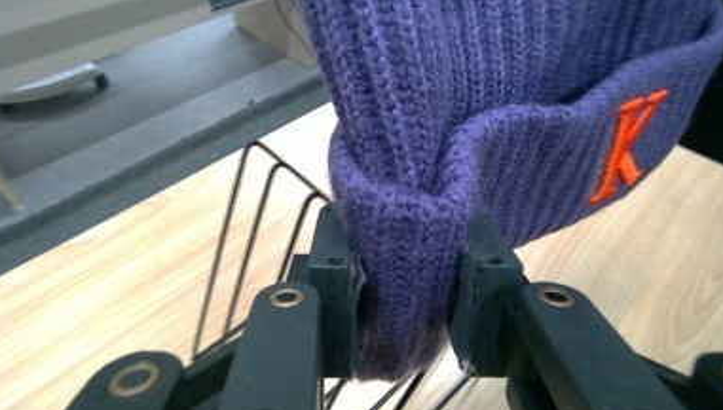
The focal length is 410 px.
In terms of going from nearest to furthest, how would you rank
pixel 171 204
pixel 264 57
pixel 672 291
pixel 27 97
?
pixel 672 291 < pixel 171 204 < pixel 27 97 < pixel 264 57

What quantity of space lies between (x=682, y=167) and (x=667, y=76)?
0.462m

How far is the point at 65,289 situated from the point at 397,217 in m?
0.415

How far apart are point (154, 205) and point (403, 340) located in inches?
16.63

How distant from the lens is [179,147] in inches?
54.88

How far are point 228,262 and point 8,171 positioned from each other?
1368mm

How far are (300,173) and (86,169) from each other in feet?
3.846

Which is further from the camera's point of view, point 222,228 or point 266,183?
point 266,183

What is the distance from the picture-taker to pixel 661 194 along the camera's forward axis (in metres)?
0.460

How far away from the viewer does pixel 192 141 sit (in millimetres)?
1414

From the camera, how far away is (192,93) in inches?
62.69

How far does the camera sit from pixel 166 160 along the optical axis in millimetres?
1347

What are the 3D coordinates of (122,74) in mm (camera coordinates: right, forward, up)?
(-985, 1676, 536)

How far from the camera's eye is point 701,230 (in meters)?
0.425

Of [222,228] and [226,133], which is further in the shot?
[226,133]

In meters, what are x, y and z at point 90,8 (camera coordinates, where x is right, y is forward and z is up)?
(-0.731, 1.094, 0.529)

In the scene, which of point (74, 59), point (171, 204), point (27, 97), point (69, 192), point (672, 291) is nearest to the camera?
point (672, 291)

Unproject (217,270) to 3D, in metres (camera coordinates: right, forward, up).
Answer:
(-0.137, 0.386, -0.062)

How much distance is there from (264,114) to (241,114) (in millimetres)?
83

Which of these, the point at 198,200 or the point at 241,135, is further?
the point at 241,135

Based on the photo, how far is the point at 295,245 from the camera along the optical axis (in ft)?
1.328

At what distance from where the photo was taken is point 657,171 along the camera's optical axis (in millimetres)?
484

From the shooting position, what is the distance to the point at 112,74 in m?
1.675
